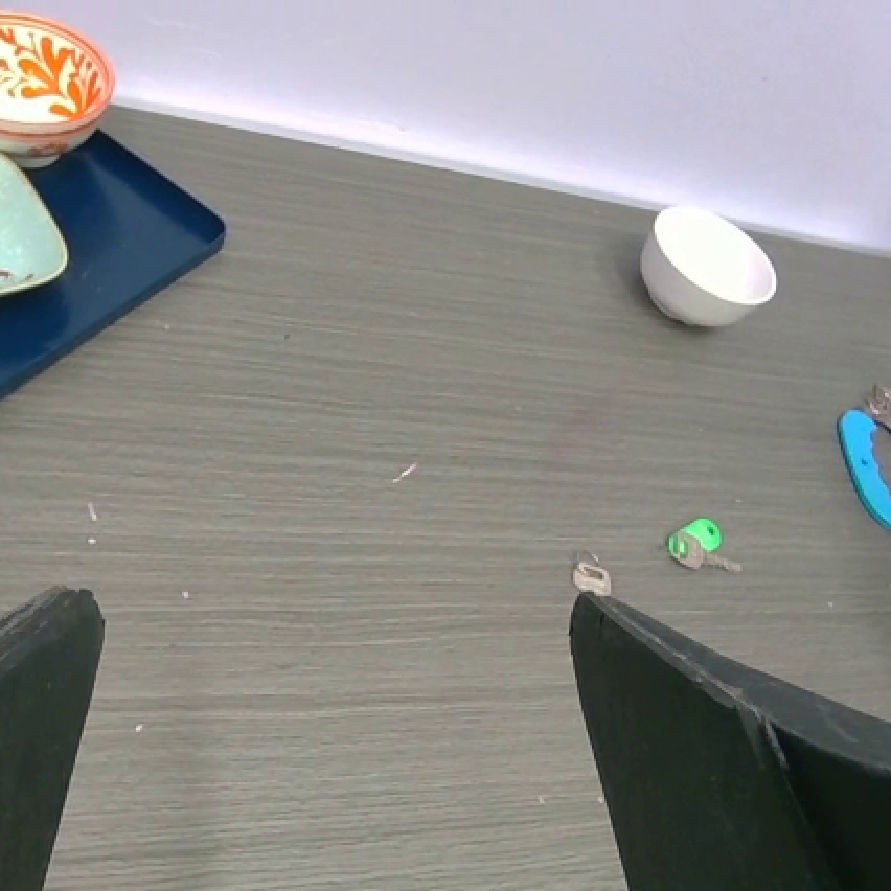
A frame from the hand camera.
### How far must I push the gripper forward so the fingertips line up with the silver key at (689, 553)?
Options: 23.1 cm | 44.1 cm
23.1 cm

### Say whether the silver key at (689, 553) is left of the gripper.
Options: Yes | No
No

